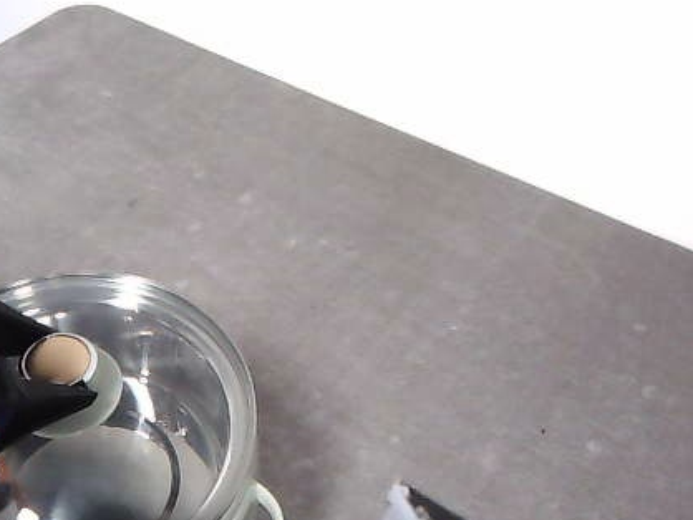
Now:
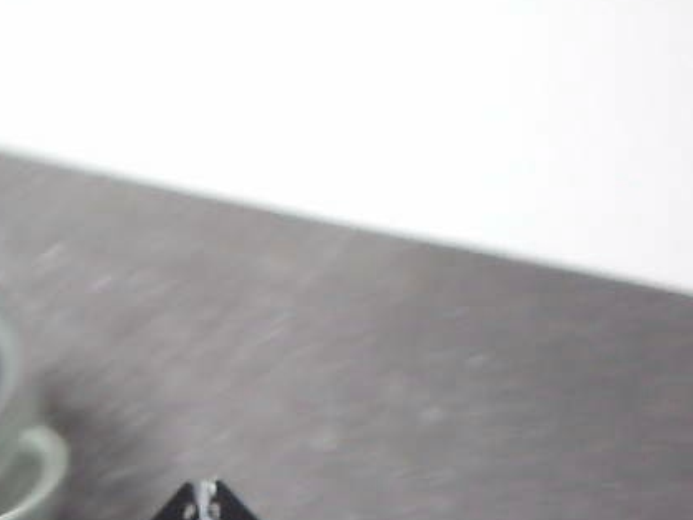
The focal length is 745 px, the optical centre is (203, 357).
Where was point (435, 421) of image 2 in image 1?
[594, 454]
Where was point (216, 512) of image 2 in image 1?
on the gripper
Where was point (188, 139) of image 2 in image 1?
[393, 77]
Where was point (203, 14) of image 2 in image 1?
out of view
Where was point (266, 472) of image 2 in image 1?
[431, 485]
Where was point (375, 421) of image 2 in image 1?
[537, 445]
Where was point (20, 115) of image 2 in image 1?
[222, 18]
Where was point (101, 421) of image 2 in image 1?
[290, 406]
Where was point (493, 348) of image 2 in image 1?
[667, 377]
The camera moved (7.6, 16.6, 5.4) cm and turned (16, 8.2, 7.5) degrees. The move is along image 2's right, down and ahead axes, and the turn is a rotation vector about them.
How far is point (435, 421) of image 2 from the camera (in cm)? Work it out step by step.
In image 1: (594, 454)
Lens distortion: small
Without the rotation = (594, 454) rotated by (-16, -8.2, -7.5) degrees = (510, 618)
Shift in y = 618 − 421 = 197 px
Pixels from centre = 618 − 357 = 261 px
Depth = (focal length × move down − pixels from centre × move ahead) ÷ shift = (745 × 16.6 − 261 × 5.4) ÷ 197 = (12367 − 1409.4) ÷ 197 = 10957.6 ÷ 197 = 55.6 cm
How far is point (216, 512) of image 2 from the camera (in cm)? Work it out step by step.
In image 1: it moves with the camera, so can't triangulate
Depth ≈ 11.7 cm
